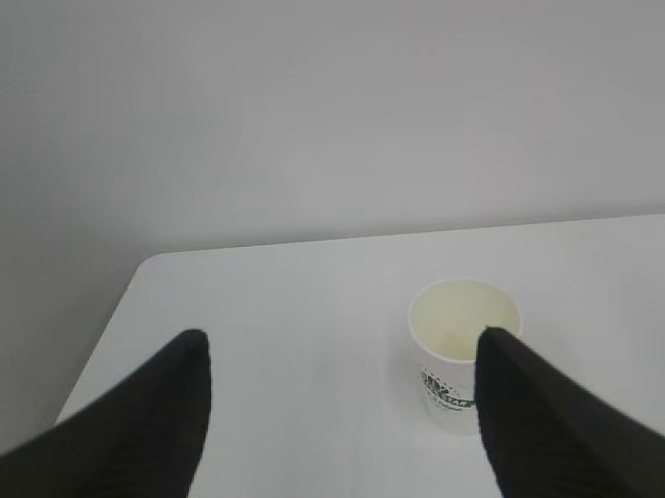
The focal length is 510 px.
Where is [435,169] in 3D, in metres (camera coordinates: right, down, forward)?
(0.127, -0.077, 0.627)

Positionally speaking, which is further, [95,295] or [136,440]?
[95,295]

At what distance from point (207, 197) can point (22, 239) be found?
23.8 cm

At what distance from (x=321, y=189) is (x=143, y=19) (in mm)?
271

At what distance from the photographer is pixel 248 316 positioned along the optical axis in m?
0.58

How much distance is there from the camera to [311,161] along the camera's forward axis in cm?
62.3

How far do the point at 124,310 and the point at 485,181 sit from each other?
0.47 meters

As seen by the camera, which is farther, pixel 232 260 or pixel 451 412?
pixel 232 260

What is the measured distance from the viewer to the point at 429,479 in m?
0.41

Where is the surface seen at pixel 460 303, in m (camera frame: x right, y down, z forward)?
(0.109, 0.061, 0.434)

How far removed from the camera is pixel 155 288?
0.64 m

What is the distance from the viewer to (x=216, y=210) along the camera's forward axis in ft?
2.21

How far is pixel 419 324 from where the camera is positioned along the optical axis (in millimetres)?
413

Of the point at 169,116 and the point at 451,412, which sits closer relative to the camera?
the point at 451,412

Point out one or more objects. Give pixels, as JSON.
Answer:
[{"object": "cup", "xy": [457, 358]}]

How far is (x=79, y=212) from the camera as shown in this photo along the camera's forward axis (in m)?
0.68

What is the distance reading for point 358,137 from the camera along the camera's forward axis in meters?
0.60

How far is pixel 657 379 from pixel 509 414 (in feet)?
1.46
